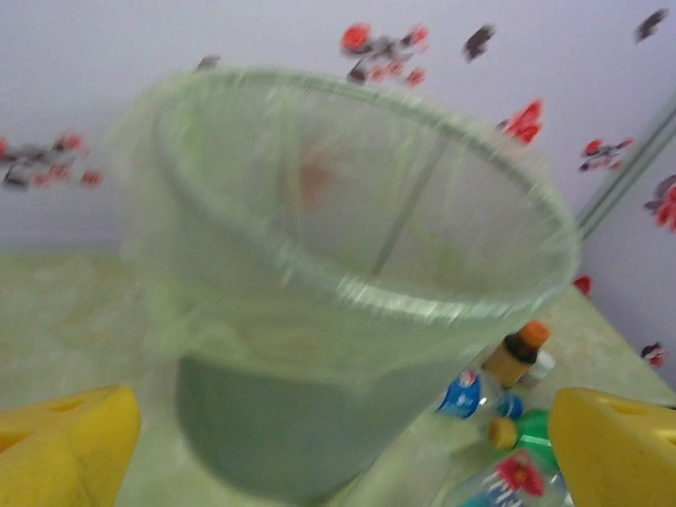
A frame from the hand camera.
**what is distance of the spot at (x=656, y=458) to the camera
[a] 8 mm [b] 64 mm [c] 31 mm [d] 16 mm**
b

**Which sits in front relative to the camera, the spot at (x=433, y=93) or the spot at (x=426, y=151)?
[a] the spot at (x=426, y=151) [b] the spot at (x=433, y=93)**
a

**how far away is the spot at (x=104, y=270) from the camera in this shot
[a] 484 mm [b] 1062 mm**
a

